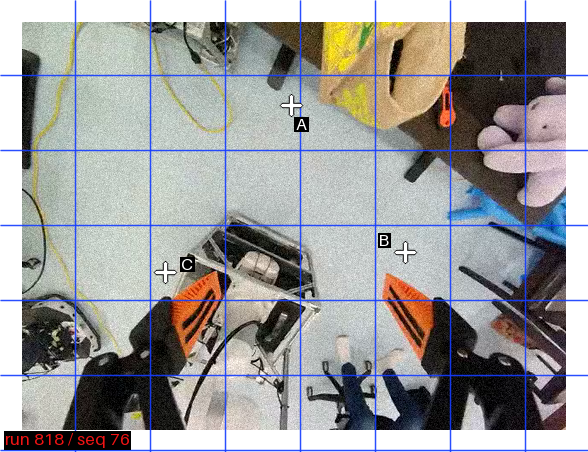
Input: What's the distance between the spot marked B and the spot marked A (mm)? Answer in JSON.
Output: {"answer_mm": 1129}
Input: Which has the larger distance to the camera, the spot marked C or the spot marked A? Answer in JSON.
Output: {"answer": "spot marked C"}
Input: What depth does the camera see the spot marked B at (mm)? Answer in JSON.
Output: {"answer_mm": 1368}
